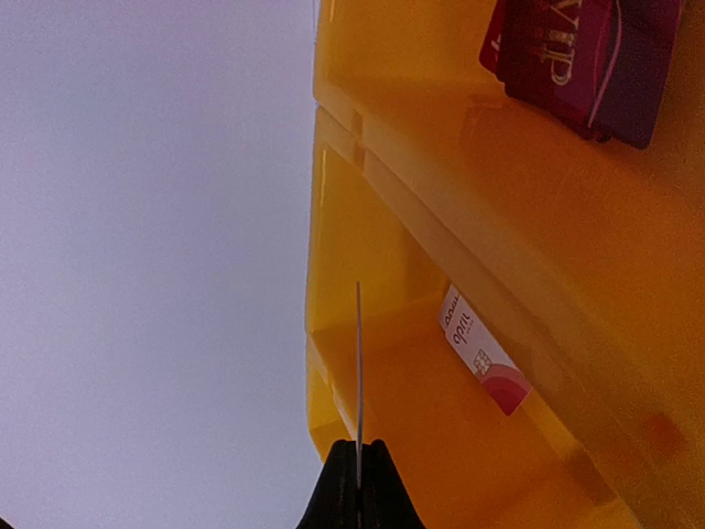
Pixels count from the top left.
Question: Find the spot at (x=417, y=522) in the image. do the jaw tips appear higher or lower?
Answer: higher

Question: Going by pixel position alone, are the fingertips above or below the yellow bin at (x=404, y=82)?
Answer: below

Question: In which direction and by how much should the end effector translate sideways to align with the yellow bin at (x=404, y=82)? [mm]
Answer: 15 mm to the right

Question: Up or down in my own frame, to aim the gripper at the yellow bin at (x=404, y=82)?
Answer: up

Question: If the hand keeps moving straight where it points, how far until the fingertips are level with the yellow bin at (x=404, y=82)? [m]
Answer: about 0.06 m

